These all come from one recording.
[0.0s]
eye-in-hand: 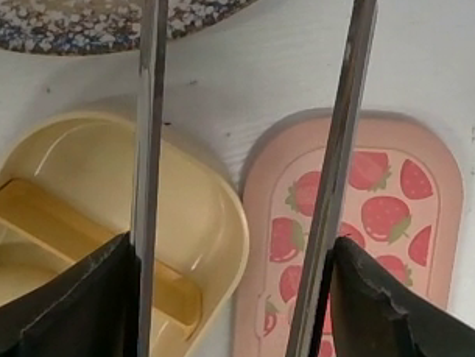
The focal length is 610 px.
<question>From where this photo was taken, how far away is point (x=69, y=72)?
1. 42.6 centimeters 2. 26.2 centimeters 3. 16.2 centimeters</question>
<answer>2</answer>
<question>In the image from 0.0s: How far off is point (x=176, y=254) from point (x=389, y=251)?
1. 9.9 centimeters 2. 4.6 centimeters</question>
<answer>1</answer>
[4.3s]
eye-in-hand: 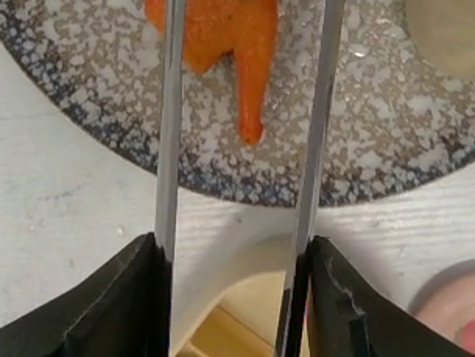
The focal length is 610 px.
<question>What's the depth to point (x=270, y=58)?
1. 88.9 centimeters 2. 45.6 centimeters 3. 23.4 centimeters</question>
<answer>3</answer>
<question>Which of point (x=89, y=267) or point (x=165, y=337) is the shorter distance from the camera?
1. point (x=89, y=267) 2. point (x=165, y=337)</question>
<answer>2</answer>
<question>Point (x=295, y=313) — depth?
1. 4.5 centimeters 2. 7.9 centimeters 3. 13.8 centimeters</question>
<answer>3</answer>
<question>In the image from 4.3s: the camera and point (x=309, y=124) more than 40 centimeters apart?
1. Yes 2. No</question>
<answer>2</answer>
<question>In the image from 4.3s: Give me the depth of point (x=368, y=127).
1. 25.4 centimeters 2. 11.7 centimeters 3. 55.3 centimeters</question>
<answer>1</answer>
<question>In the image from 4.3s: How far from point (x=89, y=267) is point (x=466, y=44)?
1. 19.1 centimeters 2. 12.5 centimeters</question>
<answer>1</answer>
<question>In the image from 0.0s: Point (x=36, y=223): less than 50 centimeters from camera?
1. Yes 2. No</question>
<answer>1</answer>
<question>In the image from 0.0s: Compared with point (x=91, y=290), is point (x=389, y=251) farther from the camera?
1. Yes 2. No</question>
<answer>1</answer>
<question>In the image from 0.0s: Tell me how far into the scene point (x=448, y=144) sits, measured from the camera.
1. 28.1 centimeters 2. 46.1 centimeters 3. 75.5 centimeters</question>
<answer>1</answer>
